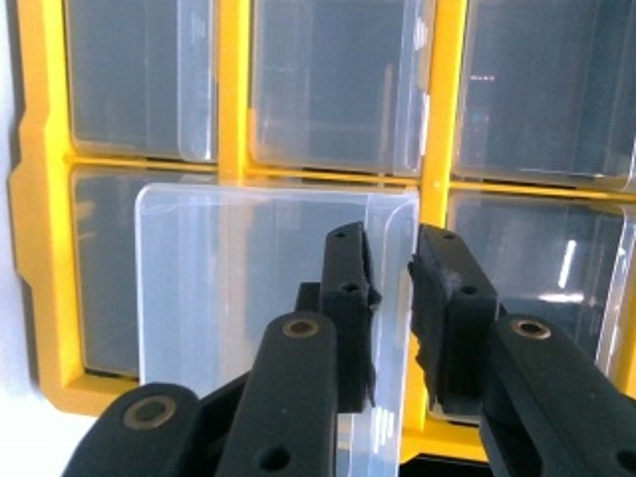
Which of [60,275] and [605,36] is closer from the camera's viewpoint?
[605,36]

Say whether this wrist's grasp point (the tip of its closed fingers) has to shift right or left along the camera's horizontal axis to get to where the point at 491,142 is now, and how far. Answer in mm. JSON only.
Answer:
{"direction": "right", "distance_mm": 61}

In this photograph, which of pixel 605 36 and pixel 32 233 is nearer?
pixel 605 36

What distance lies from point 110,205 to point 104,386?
98mm

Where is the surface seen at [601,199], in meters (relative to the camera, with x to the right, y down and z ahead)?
(0.122, -0.017, 0.177)

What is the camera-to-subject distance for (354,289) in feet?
0.27

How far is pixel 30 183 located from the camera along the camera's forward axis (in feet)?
0.72

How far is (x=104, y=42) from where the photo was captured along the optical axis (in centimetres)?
21.4

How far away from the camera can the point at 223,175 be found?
0.677 feet

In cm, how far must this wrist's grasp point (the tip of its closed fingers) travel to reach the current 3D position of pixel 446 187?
9.0

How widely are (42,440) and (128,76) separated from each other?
21.3 cm

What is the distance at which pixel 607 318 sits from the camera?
0.18m

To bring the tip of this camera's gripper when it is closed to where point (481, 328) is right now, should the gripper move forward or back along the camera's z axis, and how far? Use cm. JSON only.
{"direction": "back", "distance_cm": 3.6}

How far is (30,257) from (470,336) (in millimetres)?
231

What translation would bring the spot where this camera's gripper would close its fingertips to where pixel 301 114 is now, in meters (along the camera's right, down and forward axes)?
(-0.024, -0.063, 0.088)

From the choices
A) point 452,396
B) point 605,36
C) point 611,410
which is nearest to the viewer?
point 611,410

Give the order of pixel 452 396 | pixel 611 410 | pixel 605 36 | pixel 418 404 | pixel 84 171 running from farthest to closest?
1. pixel 84 171
2. pixel 418 404
3. pixel 605 36
4. pixel 452 396
5. pixel 611 410

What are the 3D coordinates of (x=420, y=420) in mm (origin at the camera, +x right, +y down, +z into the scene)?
(50, 89, 207)

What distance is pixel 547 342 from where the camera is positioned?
0.215 feet

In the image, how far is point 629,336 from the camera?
177 mm

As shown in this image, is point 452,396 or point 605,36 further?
point 605,36

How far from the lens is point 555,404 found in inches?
2.10

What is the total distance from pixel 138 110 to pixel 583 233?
215 millimetres

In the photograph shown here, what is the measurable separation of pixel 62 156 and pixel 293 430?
8.69 inches

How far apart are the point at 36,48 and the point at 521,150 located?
230 millimetres

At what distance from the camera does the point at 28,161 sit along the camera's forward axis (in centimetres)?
21.9

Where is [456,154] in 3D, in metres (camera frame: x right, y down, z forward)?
(0.062, -0.038, 0.190)
